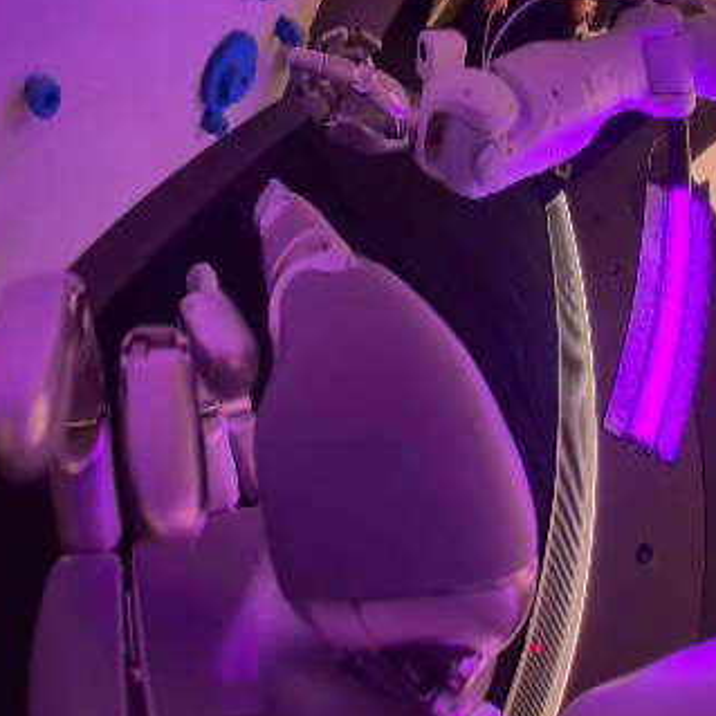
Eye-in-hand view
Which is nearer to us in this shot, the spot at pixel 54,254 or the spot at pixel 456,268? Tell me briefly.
It's the spot at pixel 54,254.

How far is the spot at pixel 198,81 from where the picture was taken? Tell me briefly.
17.0cm, roughly.

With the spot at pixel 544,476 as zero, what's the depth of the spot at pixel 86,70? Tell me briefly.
Depth difference is -117.7cm.

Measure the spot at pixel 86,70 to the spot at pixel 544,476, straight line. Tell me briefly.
Looks like 163.7cm.

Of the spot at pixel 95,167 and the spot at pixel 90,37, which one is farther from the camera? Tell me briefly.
The spot at pixel 95,167 is the farther one.

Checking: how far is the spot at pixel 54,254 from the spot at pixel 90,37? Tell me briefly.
Around 12.6cm, point to point.

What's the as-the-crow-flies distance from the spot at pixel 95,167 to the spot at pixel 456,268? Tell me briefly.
It's about 126.9cm.

